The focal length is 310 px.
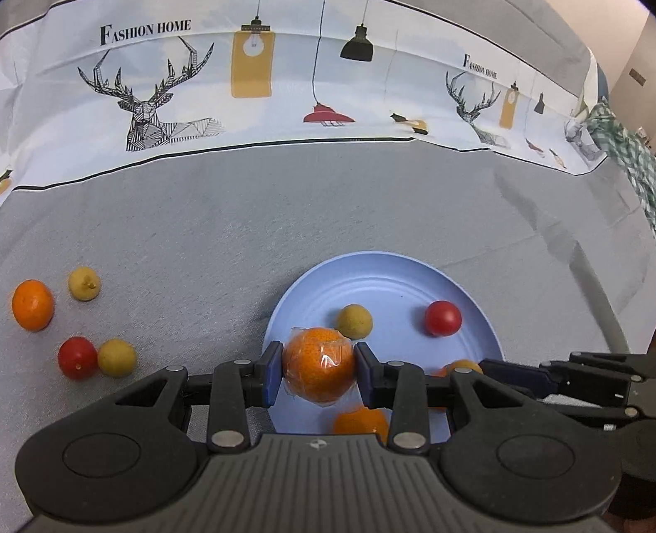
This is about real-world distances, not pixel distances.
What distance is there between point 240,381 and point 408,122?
0.48m

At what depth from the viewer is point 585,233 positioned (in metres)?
0.48

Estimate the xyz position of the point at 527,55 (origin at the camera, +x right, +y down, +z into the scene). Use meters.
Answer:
(0.506, -0.535, 0.519)

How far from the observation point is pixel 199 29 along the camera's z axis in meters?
0.30

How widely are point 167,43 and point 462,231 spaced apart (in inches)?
18.15

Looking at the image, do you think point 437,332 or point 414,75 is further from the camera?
point 414,75

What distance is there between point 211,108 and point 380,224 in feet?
0.91

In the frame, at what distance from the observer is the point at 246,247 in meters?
0.26

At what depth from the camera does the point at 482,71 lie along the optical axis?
510 millimetres

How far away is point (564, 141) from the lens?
0.78m

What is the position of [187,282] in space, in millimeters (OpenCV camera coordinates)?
(-110, 12, 226)

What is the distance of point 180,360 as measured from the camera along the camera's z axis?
0.19 m

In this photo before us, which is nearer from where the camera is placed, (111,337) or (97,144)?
(111,337)

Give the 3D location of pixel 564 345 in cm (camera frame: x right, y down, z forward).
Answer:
(29.6, 9.5, 29.4)

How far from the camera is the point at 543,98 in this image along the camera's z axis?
0.64 m

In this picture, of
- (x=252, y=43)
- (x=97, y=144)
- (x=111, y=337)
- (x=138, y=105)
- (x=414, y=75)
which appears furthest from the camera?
(x=414, y=75)

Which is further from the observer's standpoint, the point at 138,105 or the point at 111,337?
the point at 138,105

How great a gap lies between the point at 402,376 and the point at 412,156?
382 mm

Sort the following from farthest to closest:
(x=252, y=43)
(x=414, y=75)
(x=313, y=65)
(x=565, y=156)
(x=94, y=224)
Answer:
(x=565, y=156)
(x=414, y=75)
(x=313, y=65)
(x=252, y=43)
(x=94, y=224)

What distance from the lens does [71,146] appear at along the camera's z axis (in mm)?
264

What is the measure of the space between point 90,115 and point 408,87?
528mm

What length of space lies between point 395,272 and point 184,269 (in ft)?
0.58

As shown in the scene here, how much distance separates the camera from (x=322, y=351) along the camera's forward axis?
0.428ft
